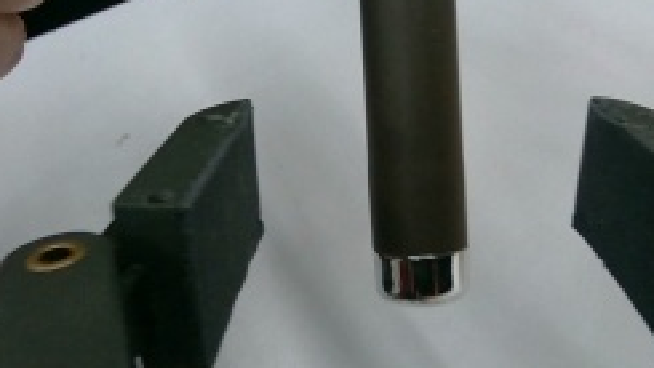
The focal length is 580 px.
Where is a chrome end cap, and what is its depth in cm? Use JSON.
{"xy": [420, 276], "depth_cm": 10.6}
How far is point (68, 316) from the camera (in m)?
0.06
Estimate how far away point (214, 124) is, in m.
0.09
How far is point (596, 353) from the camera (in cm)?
17.3
